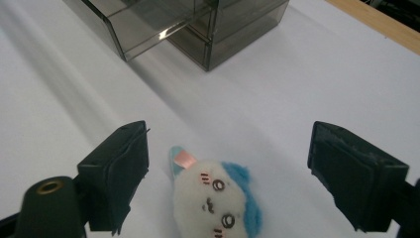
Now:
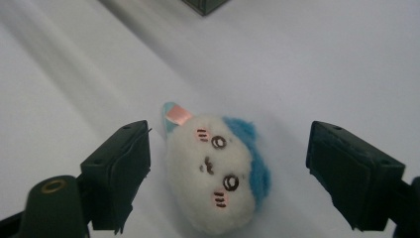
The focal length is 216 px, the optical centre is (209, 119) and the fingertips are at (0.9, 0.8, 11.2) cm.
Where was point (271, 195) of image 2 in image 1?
[263, 232]
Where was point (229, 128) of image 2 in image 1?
[227, 173]
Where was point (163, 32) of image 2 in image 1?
[172, 84]
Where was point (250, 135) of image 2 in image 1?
[244, 179]
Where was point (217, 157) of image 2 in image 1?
[217, 198]
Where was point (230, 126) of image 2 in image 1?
[228, 171]
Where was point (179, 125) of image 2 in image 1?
[185, 168]
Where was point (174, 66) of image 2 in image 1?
[181, 115]
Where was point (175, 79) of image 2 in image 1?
[182, 126]
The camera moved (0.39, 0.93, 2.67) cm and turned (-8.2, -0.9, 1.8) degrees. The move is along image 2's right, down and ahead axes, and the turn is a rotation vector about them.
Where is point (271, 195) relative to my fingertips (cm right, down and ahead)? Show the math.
Same point in image 1: (263, 232)
Lens distortion: small
Corrected for the turn = (263, 232) rotated by (8.2, 0.9, -1.8) degrees = (266, 194)
Shift in x = 266 − 271 = -5 px, too small to triangulate
Estimated depth ≈ 13.6 cm
Right of the camera = (x − centre x) × depth ÷ focal length = (271 − 209) × 13.6 ÷ 216 = 3.9 cm
Down from the camera = (y − centre y) × depth ÷ focal length = (195 − 119) × 13.6 ÷ 216 = 4.8 cm
Offset = (right, down, depth) − fingertips = (3.9, 4.8, 13.6) − (0.9, 0.8, 11.2) = (3.0, 4.0, 2.4) cm
Would closing now pinch that exact spot? no
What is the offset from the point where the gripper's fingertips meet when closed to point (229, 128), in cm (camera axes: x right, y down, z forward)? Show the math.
Same point in image 1: (227, 173)
Lens distortion: small
Corrected for the turn = (227, 173) rotated by (8.2, 0.9, -1.8) degrees = (231, 141)
Shift in y = 141 − 128 = 13 px
Pixels from centre = 141 − 119 = 22 px
Depth = (focal length × move down − pixels from centre × move ahead) ÷ shift = (216 × 0.93 − 22 × 2.67) ÷ 13 = (200.88 − 58.74) ÷ 13 = 142.14 ÷ 13 = 10.9 cm
Right of the camera = (x − centre x) × depth ÷ focal length = (229 − 209) × 10.9 ÷ 216 = 1.0 cm
Down from the camera = (y − centre y) × depth ÷ focal length = (128 − 119) × 10.9 ÷ 216 = 0.5 cm
Offset = (right, down, depth) − fingertips = (1.0, 0.5, 10.9) − (0.9, 0.8, 11.2) = (0.1, -0.3, -0.3) cm
Would closing now pinch that exact spot? yes
